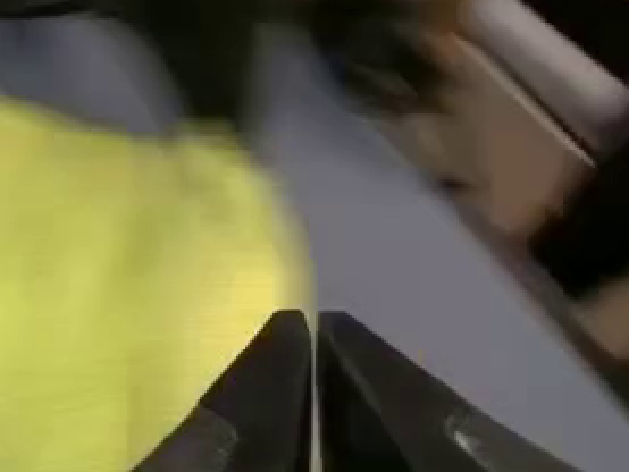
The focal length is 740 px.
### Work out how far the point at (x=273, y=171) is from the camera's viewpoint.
The point at (x=273, y=171) is at a depth of 32.3 cm.

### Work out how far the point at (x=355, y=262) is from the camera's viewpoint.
The point at (x=355, y=262) is at a depth of 31.5 cm.

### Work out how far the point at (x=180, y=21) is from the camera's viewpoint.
The point at (x=180, y=21) is at a depth of 25.2 cm.

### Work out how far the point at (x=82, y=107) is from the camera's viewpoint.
The point at (x=82, y=107) is at a depth of 29.4 cm.

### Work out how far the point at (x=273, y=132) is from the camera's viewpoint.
The point at (x=273, y=132) is at a depth of 33.7 cm.

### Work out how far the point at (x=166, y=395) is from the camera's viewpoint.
The point at (x=166, y=395) is at a depth of 23.1 cm.

